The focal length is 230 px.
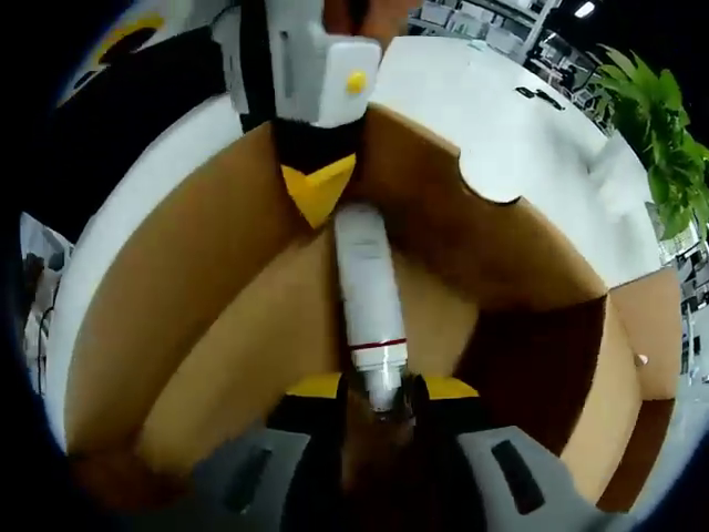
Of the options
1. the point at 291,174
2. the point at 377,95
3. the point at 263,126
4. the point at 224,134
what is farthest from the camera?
the point at 377,95

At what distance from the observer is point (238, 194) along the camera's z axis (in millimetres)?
86

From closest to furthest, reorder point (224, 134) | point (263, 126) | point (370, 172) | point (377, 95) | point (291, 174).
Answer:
point (263, 126) < point (291, 174) < point (370, 172) < point (224, 134) < point (377, 95)

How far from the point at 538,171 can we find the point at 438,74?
0.890ft

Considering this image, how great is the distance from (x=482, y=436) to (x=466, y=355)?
9.1 cm

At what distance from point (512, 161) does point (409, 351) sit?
0.262m

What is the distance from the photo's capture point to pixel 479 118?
0.866 ft

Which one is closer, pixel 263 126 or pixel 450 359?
pixel 263 126

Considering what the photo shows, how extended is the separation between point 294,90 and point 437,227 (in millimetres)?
94

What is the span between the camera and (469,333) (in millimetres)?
146

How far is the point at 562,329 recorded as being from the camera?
83 millimetres

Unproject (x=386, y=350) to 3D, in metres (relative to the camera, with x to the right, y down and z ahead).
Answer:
(0.007, 0.039, 0.110)

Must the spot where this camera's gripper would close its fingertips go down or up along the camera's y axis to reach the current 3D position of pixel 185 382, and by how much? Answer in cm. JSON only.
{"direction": "down", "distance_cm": 2.2}

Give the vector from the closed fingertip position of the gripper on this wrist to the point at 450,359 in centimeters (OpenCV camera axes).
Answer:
(3.9, 0.3, 1.1)

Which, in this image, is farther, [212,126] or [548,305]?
[212,126]

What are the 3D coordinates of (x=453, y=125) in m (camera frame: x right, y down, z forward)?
(0.102, -0.181, 0.240)

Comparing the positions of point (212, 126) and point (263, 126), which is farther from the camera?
point (212, 126)

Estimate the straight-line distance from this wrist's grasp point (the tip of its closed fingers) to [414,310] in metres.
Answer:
0.039

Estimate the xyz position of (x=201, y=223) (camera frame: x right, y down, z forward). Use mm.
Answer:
(-72, -20, 77)

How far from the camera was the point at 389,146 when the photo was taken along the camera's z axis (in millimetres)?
97

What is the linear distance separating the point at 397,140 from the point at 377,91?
9.67 inches

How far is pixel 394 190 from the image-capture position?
0.387 feet

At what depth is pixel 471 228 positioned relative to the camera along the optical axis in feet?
0.341

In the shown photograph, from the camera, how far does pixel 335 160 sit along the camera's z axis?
88mm

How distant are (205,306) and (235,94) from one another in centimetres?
11.7

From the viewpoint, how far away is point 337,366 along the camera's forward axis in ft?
0.427

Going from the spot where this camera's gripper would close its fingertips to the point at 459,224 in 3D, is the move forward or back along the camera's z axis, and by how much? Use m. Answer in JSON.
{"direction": "back", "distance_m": 0.021}
